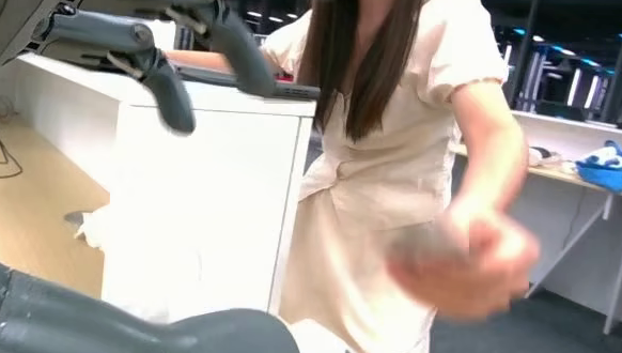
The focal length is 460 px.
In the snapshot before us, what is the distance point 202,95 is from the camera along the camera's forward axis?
14.03 inches

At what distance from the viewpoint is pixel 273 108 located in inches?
16.20

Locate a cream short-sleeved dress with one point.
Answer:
[391,178]

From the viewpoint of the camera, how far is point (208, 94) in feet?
1.183

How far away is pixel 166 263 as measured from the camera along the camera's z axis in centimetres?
38.2

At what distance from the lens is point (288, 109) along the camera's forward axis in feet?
1.393

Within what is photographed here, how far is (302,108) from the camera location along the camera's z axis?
43.7cm
